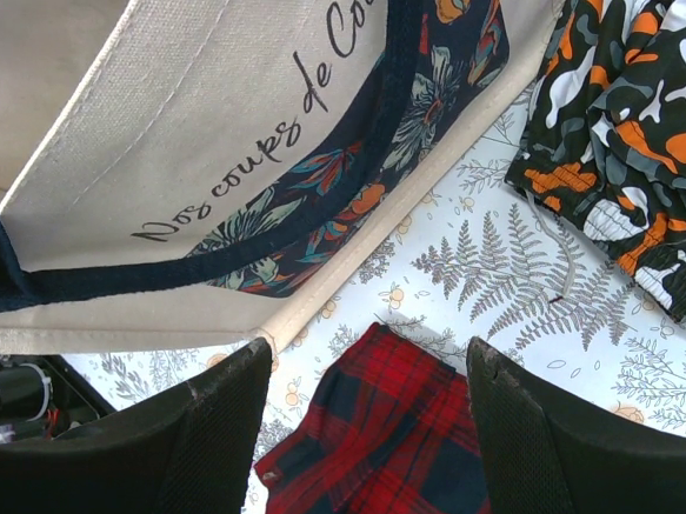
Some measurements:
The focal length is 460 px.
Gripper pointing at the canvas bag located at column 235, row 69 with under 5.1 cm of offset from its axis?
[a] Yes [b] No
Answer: [b]
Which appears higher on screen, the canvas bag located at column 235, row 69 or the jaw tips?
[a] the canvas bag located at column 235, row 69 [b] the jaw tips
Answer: [a]
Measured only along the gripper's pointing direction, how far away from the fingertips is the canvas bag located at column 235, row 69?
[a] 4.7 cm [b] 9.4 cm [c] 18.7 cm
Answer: [a]
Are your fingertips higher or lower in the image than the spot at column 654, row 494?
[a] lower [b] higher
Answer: [b]
